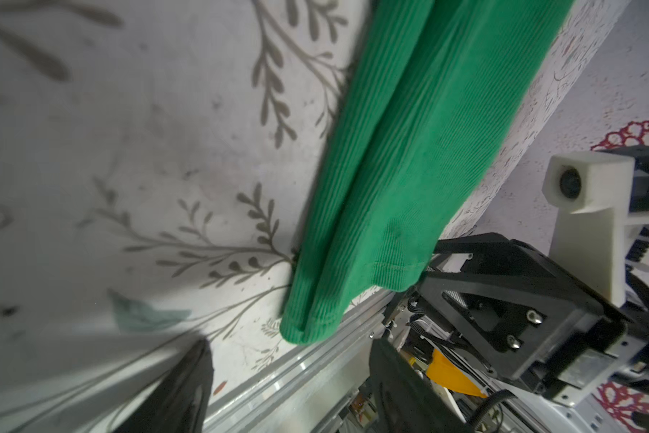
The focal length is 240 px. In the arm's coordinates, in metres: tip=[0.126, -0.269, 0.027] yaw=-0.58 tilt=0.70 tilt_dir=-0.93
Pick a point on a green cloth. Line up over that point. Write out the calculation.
Green cloth: at (452, 56)
Going straight down, the gripper lands at: (265, 315)
Offset right in the picture ≈ 0.061 m
Offset up in the picture ≈ 0.088 m
Picture right, in the arm's axes = (cos(yaw), sin(yaw)) = (cos(-0.58), sin(-0.58)) = (0.836, -0.548)
Picture up, in the arm's axes = (-sin(yaw), cos(yaw)) = (0.548, 0.836)
Move = offset right * picture right + offset up * picture up = 0.061 * (0.836, -0.548) + 0.088 * (0.548, 0.836) = (0.099, 0.040) m
Goal = tip + move = (0.126, -0.269) + (0.099, 0.040) = (0.225, -0.229) m
Length of the move = sqrt(0.099^2 + 0.040^2) = 0.107 m
Lined up before moving (within 0.02 m)? 0.107 >= 0.02, so no
